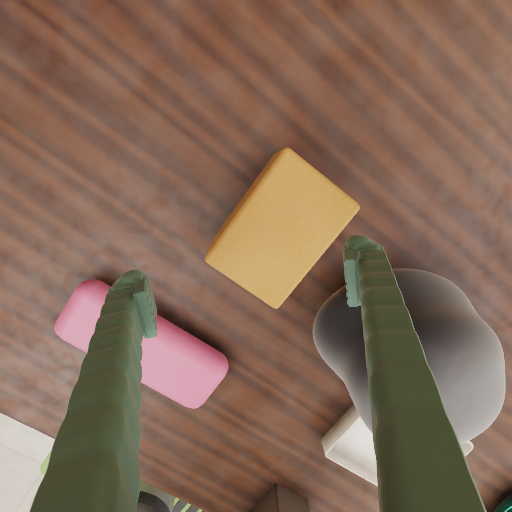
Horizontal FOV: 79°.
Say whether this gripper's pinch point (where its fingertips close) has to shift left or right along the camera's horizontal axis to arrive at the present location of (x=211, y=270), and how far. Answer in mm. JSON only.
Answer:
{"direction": "left", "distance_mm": 52}

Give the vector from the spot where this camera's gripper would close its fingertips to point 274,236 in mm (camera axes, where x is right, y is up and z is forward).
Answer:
(23, 34, 55)

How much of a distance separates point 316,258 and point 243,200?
0.094m

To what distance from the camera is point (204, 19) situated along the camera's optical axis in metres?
0.325

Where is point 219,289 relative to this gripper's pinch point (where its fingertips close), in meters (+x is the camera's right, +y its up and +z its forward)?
(-0.042, -0.028, 0.174)

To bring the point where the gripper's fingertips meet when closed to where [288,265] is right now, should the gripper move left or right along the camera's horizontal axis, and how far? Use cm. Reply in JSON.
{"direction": "right", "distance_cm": 3.7}

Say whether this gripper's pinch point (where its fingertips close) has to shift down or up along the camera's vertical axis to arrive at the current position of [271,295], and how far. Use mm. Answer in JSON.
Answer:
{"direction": "down", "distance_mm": 23}

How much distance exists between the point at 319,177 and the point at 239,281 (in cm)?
12.2

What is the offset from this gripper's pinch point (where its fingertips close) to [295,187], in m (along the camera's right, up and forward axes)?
(0.041, 0.078, 0.044)

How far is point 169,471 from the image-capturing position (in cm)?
48.7

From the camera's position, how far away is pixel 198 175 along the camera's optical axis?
1.206 feet

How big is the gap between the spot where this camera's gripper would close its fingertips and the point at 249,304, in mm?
188

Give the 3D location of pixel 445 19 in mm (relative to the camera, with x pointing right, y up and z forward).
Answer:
(203, 253, 332)

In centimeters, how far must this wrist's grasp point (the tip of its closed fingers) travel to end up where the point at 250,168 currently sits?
18.0

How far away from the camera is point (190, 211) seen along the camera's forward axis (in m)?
0.379

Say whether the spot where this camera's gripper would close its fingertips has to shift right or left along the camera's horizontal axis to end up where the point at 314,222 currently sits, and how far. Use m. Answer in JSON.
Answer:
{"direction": "right", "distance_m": 0.060}

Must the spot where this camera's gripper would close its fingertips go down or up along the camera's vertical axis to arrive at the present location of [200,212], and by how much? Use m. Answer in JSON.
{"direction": "up", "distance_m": 0.070}

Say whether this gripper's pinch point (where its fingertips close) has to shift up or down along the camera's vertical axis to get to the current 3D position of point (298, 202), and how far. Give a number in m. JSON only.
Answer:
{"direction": "up", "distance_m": 0.065}

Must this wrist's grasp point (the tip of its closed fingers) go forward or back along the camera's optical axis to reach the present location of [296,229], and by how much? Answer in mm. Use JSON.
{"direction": "forward", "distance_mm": 54}

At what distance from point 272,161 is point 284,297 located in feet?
0.433
